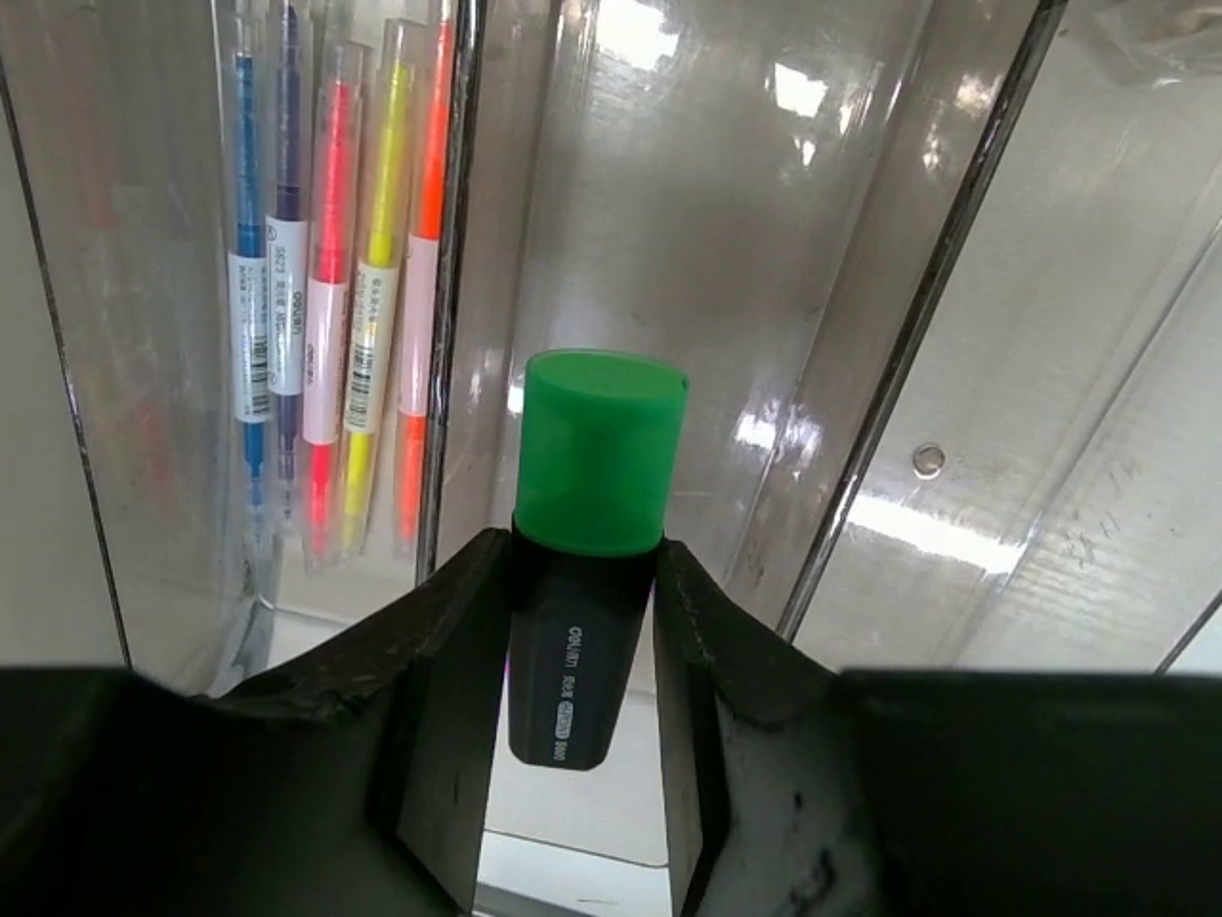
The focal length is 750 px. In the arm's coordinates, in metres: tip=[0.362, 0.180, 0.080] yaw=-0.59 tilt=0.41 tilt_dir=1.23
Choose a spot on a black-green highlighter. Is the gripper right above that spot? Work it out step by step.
Black-green highlighter: at (600, 409)
Spot straight below the gripper: (580, 549)
Gap right in the image ≈ 0.006 m
Gap up in the image ≈ 0.036 m
Image right, in the arm's axes = (cos(yaw), sin(yaw)) = (cos(-0.59), sin(-0.59)) = (0.831, -0.556)
Image up, in the arm's axes = (-sin(yaw), cos(yaw)) = (0.556, 0.831)
Move = gap right × image right + gap up × image up = 0.006 × (0.831, -0.556) + 0.036 × (0.556, 0.831) = (0.025, 0.027) m
New position = tip + move = (0.362, 0.180) + (0.025, 0.027) = (0.387, 0.207) m
Length of the move = √(0.025² + 0.027²) = 0.037 m
Lined up (within 0.02 m)? 0.037 ≥ 0.02, so no
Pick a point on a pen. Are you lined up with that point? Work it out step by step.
Pen: at (337, 138)
Spot straight below the gripper: (580, 549)
Gap right in the image ≈ -0.065 m
Gap up in the image ≈ 0.071 m
Image right, in the arm's axes = (cos(yaw), sin(yaw)) = (cos(-0.59), sin(-0.59)) = (0.831, -0.556)
Image up, in the arm's axes = (-sin(yaw), cos(yaw)) = (0.556, 0.831)
Move = gap right × image right + gap up × image up = -0.065 × (0.831, -0.556) + 0.071 × (0.556, 0.831) = (-0.015, 0.095) m
New position = tip + move = (0.362, 0.180) + (-0.015, 0.095) = (0.347, 0.275) m
Length of the move = √((-0.015)² + 0.095²) = 0.096 m
Lined up (within 0.02 m)? 0.096 ≥ 0.02, so no
